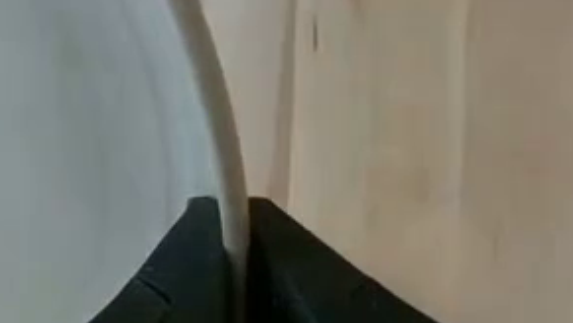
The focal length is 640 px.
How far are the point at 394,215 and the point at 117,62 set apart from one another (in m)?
0.224

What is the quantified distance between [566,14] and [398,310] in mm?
237

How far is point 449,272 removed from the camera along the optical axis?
0.996ft

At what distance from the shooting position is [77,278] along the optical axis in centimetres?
13.4

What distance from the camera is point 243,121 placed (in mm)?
361

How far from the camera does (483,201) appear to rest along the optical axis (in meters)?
0.294

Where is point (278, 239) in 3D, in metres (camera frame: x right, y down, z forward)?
(-0.001, 0.011, 0.089)

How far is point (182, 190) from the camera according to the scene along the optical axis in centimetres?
11.3

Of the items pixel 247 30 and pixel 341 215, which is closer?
pixel 341 215

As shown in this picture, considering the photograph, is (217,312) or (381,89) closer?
(217,312)

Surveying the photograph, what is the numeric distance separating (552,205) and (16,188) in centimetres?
22.1

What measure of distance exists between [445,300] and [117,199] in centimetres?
21.5

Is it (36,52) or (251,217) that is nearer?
(251,217)

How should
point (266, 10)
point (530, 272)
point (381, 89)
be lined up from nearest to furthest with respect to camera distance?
point (530, 272), point (381, 89), point (266, 10)

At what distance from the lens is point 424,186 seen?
30.8 centimetres

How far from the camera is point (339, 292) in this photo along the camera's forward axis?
0.245ft

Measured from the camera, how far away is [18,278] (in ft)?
0.465

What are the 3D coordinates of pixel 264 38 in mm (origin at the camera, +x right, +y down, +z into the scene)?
(-13, -68, 352)

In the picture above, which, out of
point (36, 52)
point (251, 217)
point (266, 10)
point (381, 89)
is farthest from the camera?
point (266, 10)

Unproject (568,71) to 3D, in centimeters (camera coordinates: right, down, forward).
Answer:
(11.1, -3.7, 27.4)

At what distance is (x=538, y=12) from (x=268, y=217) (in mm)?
221

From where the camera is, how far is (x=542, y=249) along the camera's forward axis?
0.282m

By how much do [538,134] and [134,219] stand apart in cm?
20.7
